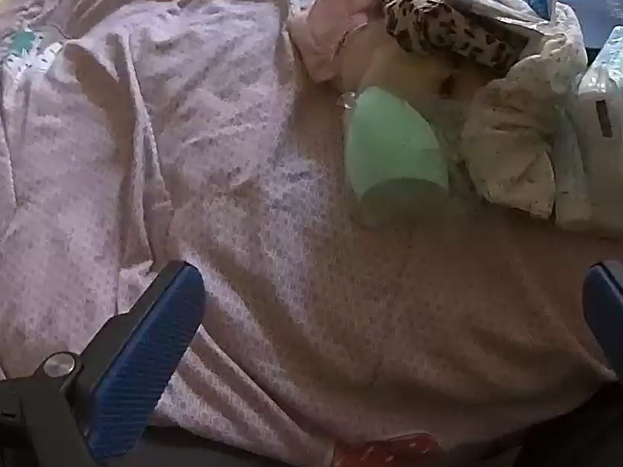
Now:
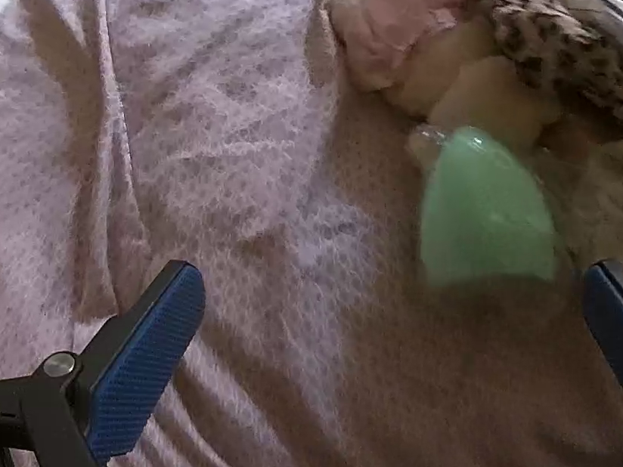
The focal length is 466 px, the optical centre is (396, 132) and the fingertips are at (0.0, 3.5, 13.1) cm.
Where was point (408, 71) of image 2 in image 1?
[340, 62]
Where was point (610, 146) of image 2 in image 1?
[487, 86]
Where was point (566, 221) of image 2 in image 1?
[454, 143]
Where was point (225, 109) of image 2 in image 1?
[219, 108]
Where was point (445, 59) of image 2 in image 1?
[363, 48]
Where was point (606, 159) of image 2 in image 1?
[484, 96]
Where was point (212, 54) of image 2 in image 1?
[208, 73]
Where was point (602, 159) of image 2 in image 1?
[482, 96]
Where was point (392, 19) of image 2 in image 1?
[326, 28]
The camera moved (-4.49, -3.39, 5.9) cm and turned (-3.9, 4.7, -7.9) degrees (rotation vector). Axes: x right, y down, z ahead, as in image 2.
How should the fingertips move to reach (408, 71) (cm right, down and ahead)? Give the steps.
Same point in image 1: (340, 62)
Lens distortion: small
With the camera's turn undone = (340, 62) rotated by (3.9, -4.7, 7.9) degrees = (313, 18)
Shift in x = 313 - 408 = -95 px
Pixels from centre = 313 - 396 = -83 px
Depth = (focal length * move right - pixels from centre * move ahead) / shift = (466 * (-4.49) - (-83) * 5.9) / (-95) = (-2092.34 - (-489.7)) / (-95) = -1602.64 / (-95) = 16.9 cm
Right of the camera = (x - centre x) * depth / focal length = (408 - 396) * 16.9 / 466 = 0.4 cm
Down from the camera = (y - centre y) * depth / focal length = (71 - 132) * 16.9 / 466 = -2.2 cm
Offset = (right, down, depth) - fingertips = (0.4, -2.2, 16.9) - (0.0, 3.5, 13.1) = (0.4, -5.7, 3.8) cm
Between the fingers? no
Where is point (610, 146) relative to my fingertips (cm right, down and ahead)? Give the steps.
Same point in image 1: (487, 86)
Lens distortion: too large to triangulate
Depth by eye: about 14.2 cm
Right of the camera: about 7.0 cm
Down from the camera: about 0.5 cm
Offset = (right, down, depth) - fingertips = (7.0, 0.5, 14.2) - (0.0, 3.5, 13.1) = (7.0, -3.0, 1.1) cm
Between the fingers? no
